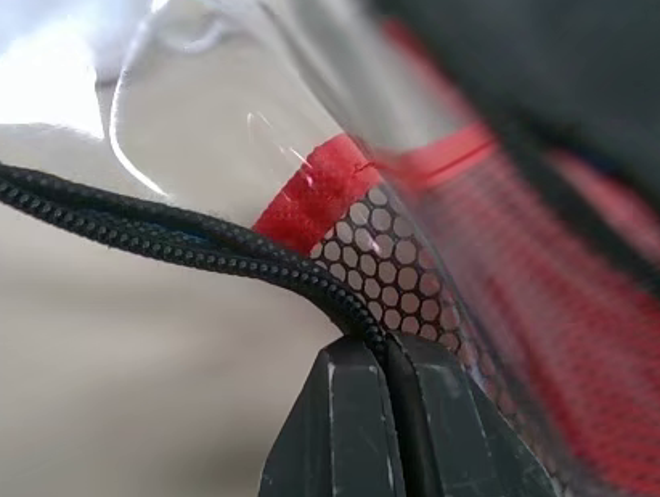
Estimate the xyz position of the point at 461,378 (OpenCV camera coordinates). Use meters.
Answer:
(0.016, 0.016, 0.075)

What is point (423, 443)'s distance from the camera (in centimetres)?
6.6

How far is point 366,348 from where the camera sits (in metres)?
0.083

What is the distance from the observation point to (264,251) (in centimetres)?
8.5

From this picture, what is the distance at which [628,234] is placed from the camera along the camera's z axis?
162mm

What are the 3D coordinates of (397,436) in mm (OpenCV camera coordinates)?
(7, 21, 69)

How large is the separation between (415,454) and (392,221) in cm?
5.0

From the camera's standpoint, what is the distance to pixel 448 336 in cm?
10.6

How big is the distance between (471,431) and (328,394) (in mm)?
16

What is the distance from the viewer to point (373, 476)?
6.1 centimetres

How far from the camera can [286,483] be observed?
0.064 metres

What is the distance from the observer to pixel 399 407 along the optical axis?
0.073 meters

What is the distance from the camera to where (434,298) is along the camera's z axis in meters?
0.105

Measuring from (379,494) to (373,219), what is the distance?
0.056 metres

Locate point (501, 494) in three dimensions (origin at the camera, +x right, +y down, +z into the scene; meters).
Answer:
(0.017, 0.024, 0.061)
